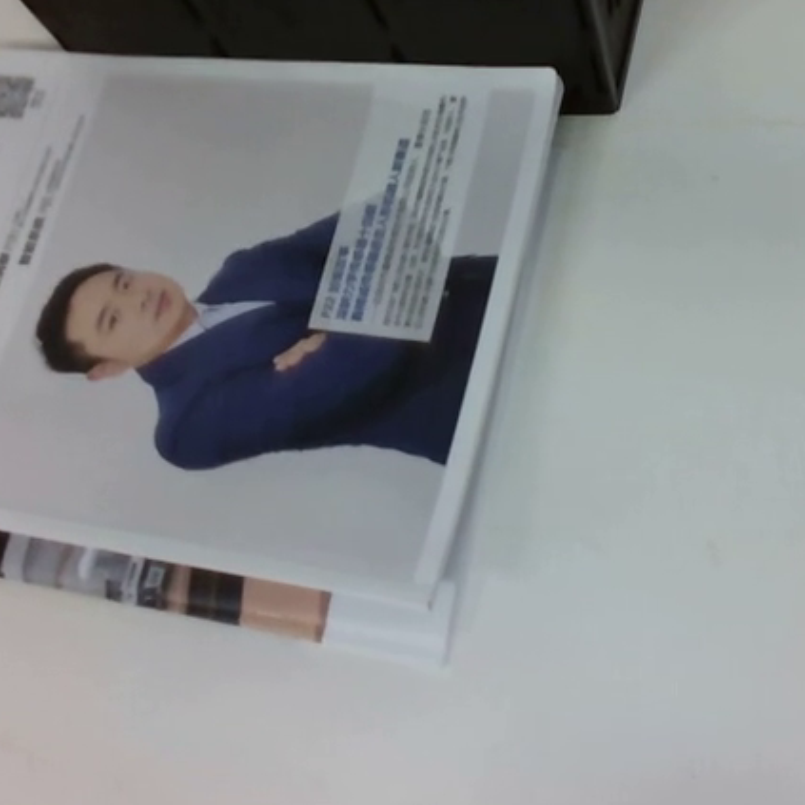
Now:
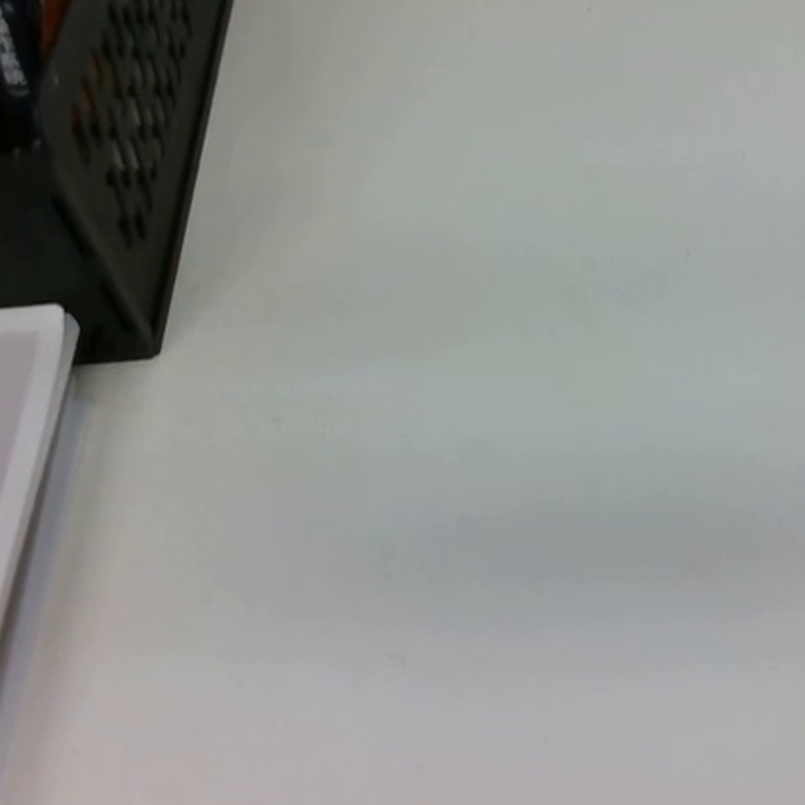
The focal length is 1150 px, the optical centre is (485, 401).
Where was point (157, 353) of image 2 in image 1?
[617, 109]
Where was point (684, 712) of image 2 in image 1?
out of view
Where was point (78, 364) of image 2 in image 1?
[560, 117]
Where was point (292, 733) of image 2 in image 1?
[718, 431]
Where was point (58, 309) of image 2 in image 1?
[551, 71]
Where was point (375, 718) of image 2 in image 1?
[785, 430]
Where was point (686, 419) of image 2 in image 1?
out of view
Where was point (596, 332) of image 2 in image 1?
out of view
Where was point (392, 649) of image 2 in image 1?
[803, 380]
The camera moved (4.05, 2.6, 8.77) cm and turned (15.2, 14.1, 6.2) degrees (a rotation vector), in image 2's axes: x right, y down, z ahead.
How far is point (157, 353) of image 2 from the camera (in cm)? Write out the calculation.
Same point in image 1: (617, 109)
Lens distortion: small
Without the rotation = (617, 109) rotated by (-15.2, -14.1, -6.2) degrees = (317, 424)
Parallax in x = 317 - 157 = 160 px
Pixels from centre = 317 - 485 = -168 px
Depth = (focal length * move right - pixels from centre * move ahead) / parallax = (1150 * 4.05 - (-168) * 8.77) / 160 = (4657.5 - (-1473.36)) / 160 = 6130.86 / 160 = 38.3 cm
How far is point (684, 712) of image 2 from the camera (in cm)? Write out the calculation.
Same point in image 1: out of view, so can't triangulate
Depth: about 30.4 cm
